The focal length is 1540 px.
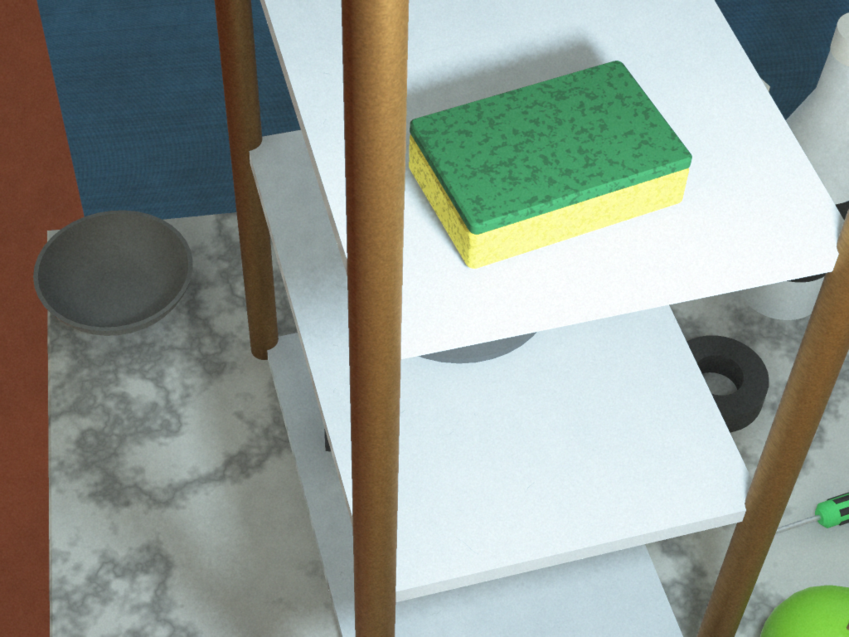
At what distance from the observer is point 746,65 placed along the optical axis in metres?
0.643

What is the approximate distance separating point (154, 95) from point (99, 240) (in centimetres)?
33.9

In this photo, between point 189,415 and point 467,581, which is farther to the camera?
point 189,415

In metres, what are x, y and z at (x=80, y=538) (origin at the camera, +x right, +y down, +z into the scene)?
(-0.206, 0.132, 0.926)

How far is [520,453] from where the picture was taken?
2.428 feet

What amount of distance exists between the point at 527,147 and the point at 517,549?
216 mm

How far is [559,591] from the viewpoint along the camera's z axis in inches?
35.46

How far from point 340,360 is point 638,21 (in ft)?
0.752

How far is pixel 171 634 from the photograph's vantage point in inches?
34.99

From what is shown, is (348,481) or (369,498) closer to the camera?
(369,498)

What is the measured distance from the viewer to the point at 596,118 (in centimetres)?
58.4

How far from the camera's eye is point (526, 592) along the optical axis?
2.952 ft

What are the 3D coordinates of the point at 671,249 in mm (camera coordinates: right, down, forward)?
(93, -26, 579)

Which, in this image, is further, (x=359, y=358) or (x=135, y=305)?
(x=135, y=305)

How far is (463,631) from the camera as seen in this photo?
2.898ft

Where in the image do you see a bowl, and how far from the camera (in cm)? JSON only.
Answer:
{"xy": [113, 272], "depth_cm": 105.0}

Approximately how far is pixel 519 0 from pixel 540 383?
0.198 metres

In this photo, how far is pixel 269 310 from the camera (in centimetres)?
97.6
